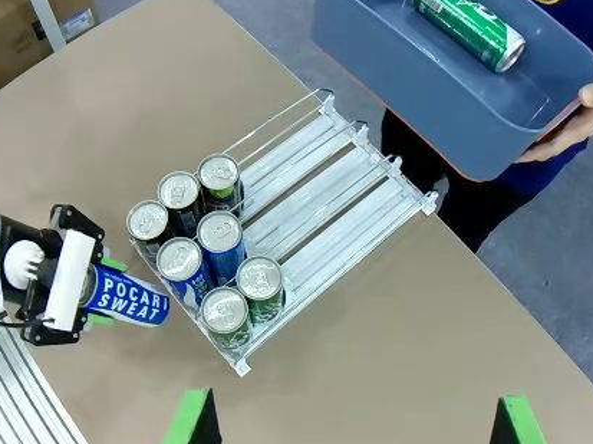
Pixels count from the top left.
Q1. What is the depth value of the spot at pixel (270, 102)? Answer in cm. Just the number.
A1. 83.5

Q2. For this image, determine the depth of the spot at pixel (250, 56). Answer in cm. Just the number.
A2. 87.8

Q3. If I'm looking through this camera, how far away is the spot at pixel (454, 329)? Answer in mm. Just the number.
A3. 685

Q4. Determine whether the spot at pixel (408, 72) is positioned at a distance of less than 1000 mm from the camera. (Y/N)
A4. Y

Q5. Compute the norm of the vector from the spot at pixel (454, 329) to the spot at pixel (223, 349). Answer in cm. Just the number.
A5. 31.9

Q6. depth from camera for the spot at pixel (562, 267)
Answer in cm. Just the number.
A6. 171.9

